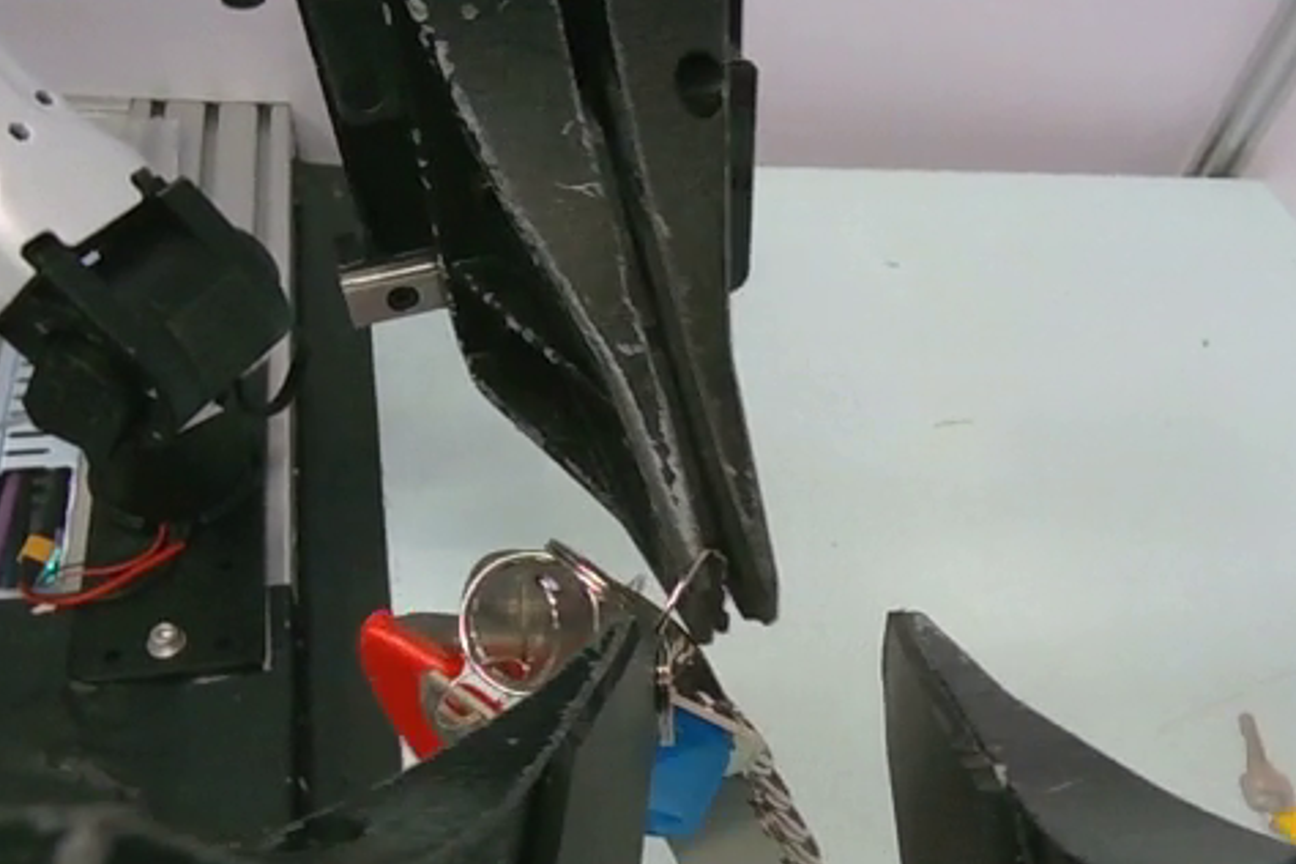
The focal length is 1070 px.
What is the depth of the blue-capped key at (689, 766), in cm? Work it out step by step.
Real span ≈ 2.0 cm
Opposite edges: (660, 834), (709, 721)
Apparent span = √((709 - 660)² + (834 - 721)²) = 123 px
Depth = focal length · real span / apparent span = 1070 · 2.0 / 123 = 17.4 cm
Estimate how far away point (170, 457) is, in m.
0.43
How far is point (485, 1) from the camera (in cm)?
14.3
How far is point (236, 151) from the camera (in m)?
0.63
